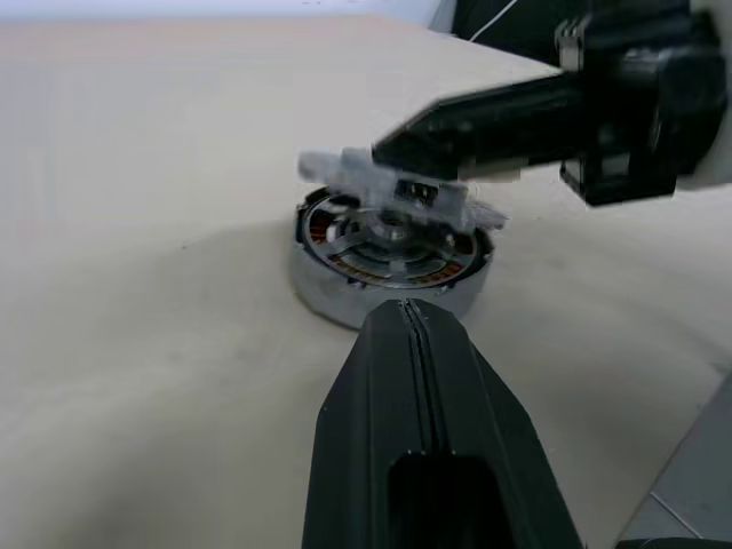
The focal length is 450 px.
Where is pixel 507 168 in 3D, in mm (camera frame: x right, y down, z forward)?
(51, -38, 160)

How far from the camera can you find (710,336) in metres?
0.211

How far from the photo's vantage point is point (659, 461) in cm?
15.5

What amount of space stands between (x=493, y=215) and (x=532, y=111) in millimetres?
59

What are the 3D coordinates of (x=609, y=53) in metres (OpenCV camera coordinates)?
(0.072, -0.065, 0.129)

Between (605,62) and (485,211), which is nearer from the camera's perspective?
(605,62)

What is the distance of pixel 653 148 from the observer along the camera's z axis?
13.2cm

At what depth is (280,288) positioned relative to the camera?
0.203m

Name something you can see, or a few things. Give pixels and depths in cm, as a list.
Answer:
- motor housing (343, 292): 17.4 cm

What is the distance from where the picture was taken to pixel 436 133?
0.150 metres

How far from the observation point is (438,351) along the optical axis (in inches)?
2.81

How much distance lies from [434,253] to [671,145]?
0.296ft

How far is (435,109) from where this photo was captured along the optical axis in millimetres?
153

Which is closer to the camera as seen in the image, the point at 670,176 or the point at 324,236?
the point at 670,176

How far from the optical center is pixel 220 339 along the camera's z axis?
0.569 feet

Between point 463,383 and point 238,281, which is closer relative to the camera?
point 463,383

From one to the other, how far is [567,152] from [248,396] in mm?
137
